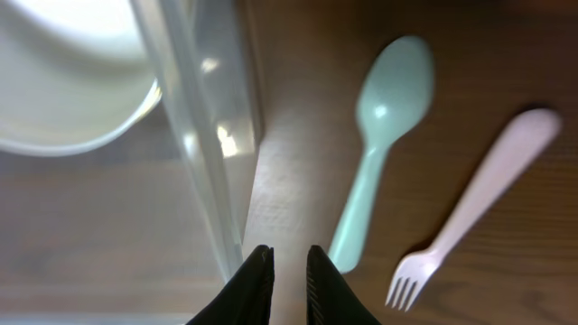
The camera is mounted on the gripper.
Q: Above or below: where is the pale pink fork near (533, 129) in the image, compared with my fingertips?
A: The pale pink fork near (533, 129) appears above the fingertips in the image.
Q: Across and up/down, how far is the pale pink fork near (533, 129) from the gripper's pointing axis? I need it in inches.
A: Aligning the claw with the pale pink fork near (533, 129) in the end effector's frame takes 4.9 inches to the right and 1.0 inches up.
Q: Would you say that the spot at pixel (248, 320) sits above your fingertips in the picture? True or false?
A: False.
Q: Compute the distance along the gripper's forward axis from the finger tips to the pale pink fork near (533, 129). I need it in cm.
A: Roughly 7.0 centimeters.
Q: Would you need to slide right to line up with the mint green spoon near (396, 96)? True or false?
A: True.
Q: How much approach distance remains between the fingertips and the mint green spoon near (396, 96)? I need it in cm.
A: Looks like 7.2 centimeters.
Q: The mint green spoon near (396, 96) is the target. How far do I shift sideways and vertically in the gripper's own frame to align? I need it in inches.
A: Move 2.1 inches to the right and 1.6 inches up.
